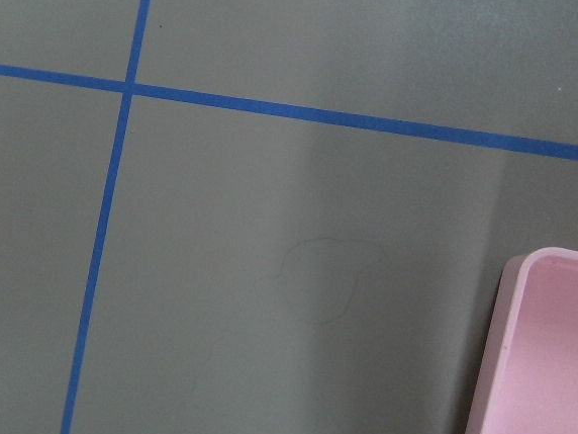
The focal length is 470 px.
How far away from the viewer does the spot at pixel (286, 123) sit?
A. 781 millimetres
B. 87 millimetres
C. 181 millimetres
D. 376 millimetres
D
Does the gap between the lens and the spot at pixel (134, 40) exceed 600 millimetres?
A. Yes
B. No
B
Could you estimate how far the spot at pixel (188, 63) is from the camera?
A. 1268 millimetres
B. 402 millimetres
C. 589 millimetres
D. 864 millimetres
B
depth of the spot at pixel (183, 91)
A. 564 millimetres
B. 790 millimetres
C. 1106 millimetres
D. 403 millimetres
D
